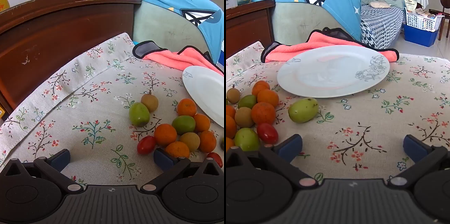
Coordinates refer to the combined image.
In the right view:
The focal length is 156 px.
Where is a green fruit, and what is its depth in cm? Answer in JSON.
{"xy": [303, 110], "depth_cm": 16.5}
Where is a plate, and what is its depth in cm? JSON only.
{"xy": [334, 72], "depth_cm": 27.3}
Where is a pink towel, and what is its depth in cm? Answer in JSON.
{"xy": [305, 47], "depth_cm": 35.2}
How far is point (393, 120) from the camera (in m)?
0.180
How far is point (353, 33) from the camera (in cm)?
40.8
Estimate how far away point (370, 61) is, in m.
0.294
